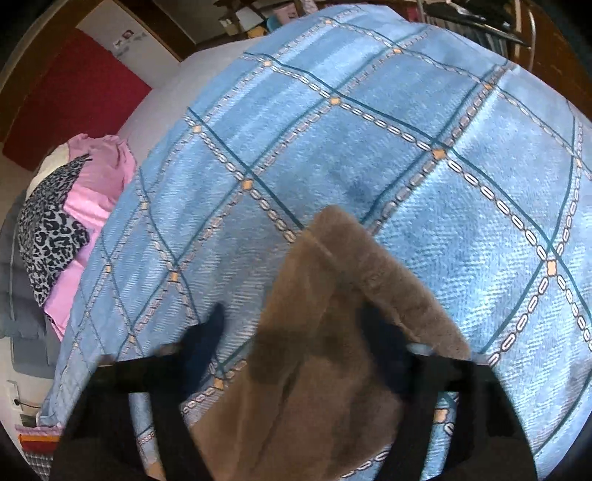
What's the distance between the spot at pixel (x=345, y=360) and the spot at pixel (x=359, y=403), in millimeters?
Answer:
~30 millimeters.
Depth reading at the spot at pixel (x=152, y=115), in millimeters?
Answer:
~1088 millimeters.
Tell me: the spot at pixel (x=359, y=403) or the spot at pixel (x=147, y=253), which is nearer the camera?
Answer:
The spot at pixel (x=359, y=403).
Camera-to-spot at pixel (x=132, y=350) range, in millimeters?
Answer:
~227 millimeters.
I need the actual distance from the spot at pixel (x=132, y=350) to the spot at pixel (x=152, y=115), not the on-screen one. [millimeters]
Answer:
~1474 millimeters.
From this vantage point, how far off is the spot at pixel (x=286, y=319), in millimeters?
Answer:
~119 millimeters.
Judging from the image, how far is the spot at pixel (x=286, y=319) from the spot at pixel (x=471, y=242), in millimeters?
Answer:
~126 millimeters.
